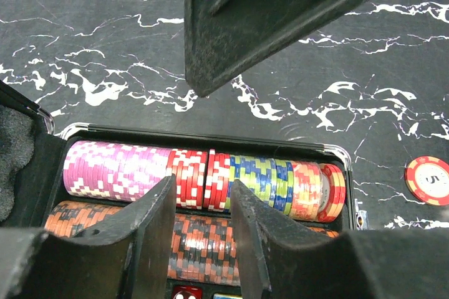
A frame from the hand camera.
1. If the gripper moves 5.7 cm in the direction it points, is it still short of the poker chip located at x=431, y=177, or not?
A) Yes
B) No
B
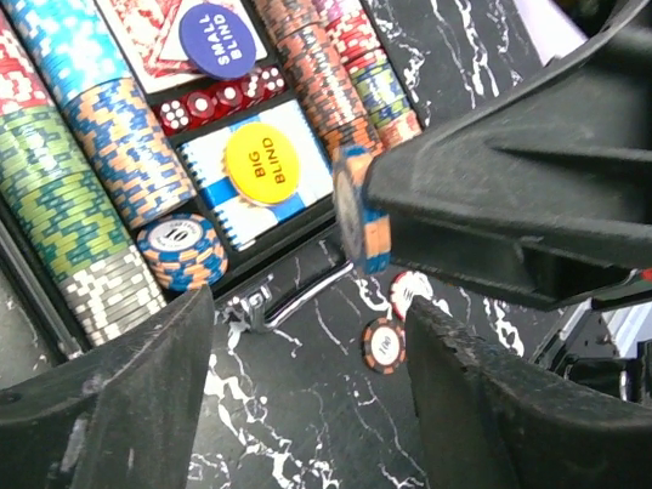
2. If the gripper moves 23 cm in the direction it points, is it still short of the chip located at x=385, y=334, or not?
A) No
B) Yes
A
